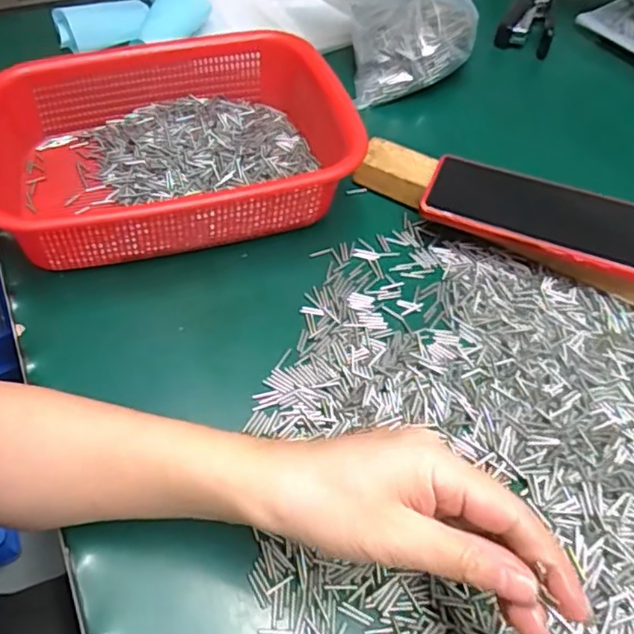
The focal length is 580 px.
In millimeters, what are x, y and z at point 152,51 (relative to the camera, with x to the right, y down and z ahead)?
(-148, -238, 489)

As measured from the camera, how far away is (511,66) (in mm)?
655

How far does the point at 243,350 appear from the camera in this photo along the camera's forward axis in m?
0.40

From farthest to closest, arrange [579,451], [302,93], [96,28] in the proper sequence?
[96,28] → [302,93] → [579,451]

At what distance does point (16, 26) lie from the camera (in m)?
0.63

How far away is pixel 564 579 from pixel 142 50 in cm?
48.2

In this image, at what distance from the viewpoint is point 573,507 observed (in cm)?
36.4

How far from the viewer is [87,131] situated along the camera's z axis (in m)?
0.51

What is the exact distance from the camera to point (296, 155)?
0.51 m

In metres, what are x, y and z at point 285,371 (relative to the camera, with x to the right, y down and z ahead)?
(-0.025, 0.035, 0.397)

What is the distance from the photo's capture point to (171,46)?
1.634 ft

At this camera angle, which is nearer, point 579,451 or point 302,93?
point 579,451

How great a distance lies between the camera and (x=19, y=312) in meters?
0.39

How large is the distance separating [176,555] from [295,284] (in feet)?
0.66

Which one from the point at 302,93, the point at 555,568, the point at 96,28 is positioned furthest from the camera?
the point at 96,28

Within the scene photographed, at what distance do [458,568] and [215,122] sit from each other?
0.40 meters

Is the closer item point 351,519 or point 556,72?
point 351,519

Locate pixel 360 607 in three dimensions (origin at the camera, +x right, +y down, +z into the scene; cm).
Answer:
(1.8, 14.8, 32.3)

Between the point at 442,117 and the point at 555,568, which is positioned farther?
the point at 442,117

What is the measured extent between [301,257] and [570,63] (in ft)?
1.33

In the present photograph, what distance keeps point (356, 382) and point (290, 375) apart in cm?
4.3

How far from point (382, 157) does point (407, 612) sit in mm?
331

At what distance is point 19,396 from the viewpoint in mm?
305
